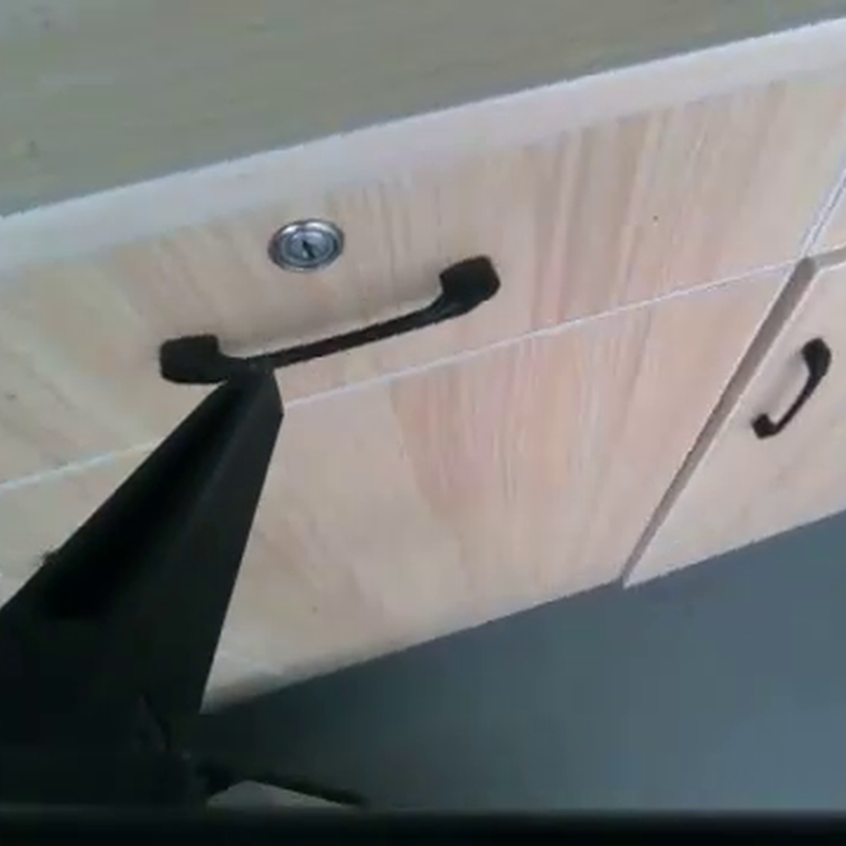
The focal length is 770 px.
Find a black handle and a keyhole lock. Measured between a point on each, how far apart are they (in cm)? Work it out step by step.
Black handle: pixel (191, 360), depth ≈ 27.5 cm
Keyhole lock: pixel (306, 245), depth ≈ 25.3 cm
Offset in the image plane ≈ 6.0 cm
Depth offset = 27.5 − 25.3 = 2.2 cm
Total distance = √(offset in the image plane² + depth offset²) = √(6.0² + 2.2²) = 6.4 cm
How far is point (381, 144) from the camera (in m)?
0.228
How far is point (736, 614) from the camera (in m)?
1.108
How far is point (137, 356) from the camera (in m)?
0.271
